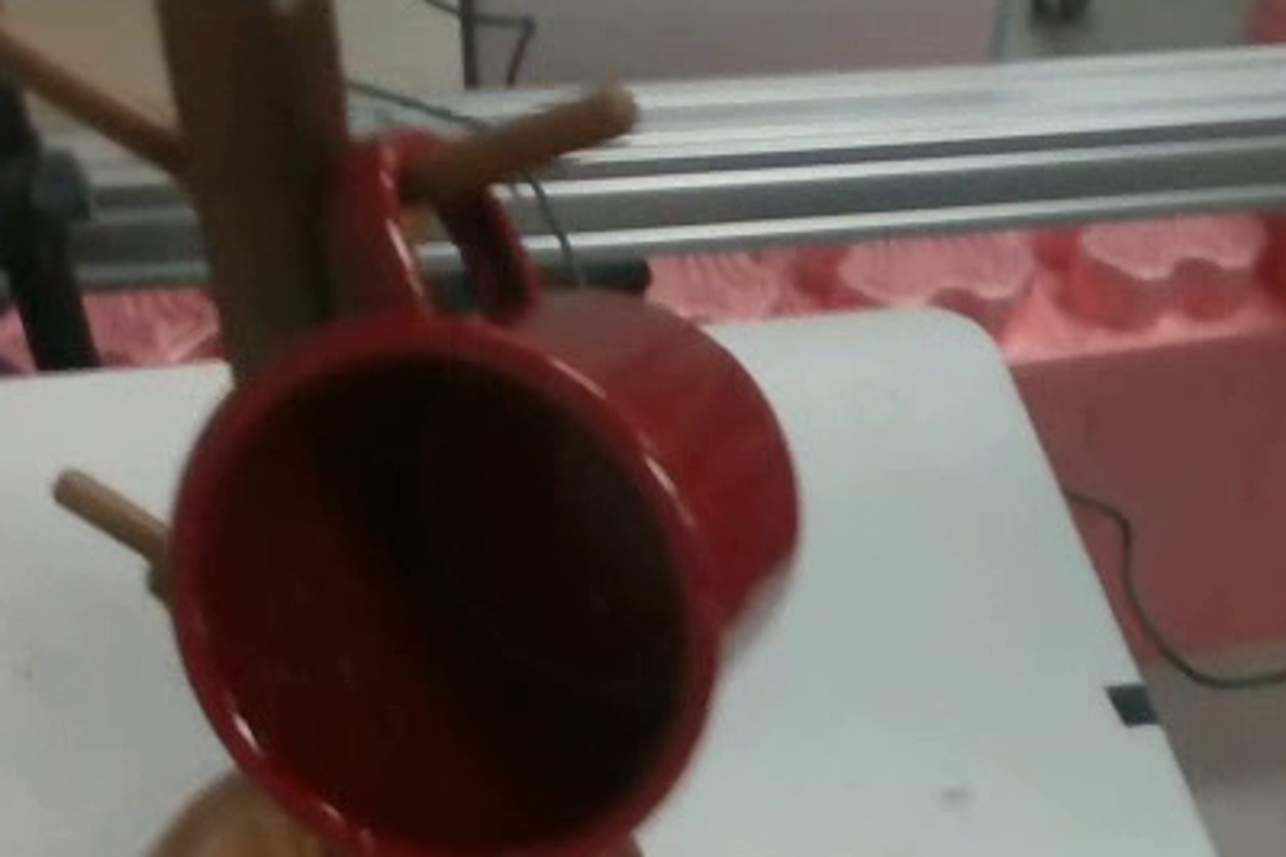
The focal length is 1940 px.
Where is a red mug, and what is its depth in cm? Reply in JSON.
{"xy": [472, 552], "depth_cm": 42.3}
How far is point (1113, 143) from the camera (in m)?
0.972
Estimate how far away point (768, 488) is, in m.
0.369
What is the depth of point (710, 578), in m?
0.321
